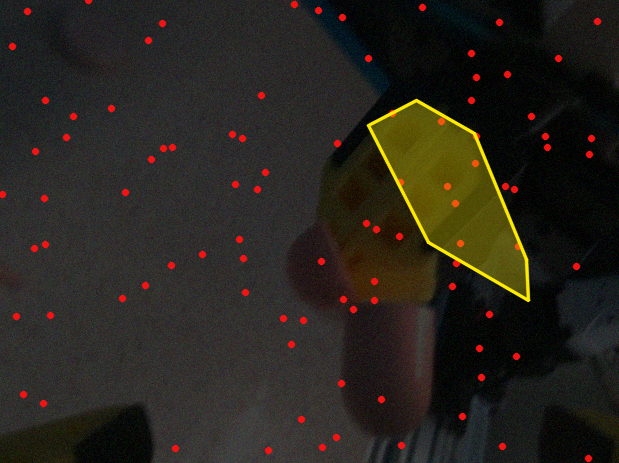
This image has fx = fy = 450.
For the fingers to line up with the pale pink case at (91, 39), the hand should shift 19.6 cm to the left.
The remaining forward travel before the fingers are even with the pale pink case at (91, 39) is 31.0 cm.
